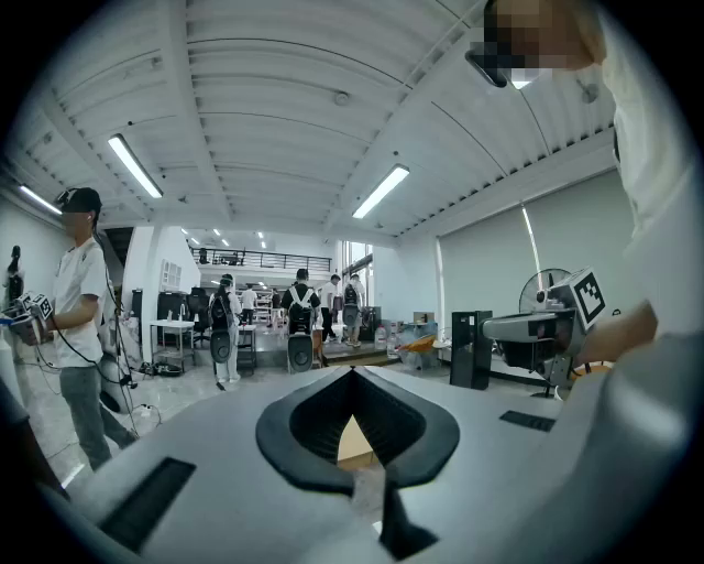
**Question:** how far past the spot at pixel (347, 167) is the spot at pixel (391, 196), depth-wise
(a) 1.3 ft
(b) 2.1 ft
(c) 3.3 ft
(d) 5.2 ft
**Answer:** (b)

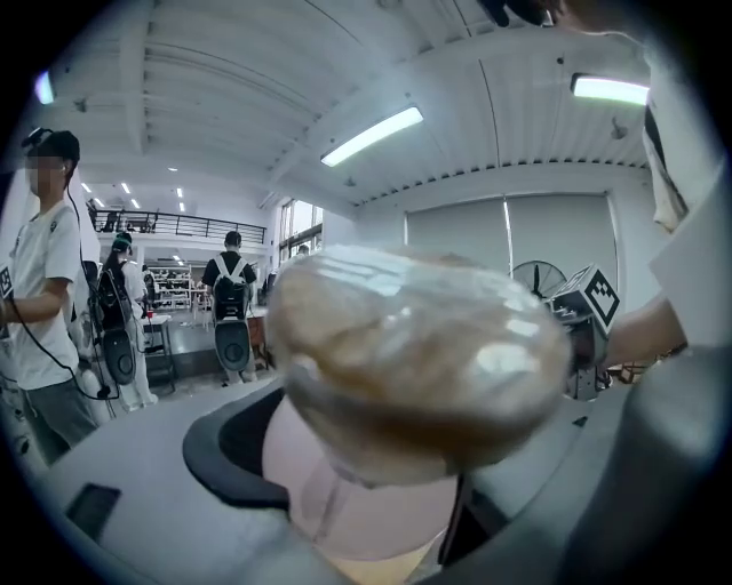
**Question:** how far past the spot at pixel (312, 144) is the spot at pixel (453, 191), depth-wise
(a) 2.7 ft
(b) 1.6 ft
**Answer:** (a)

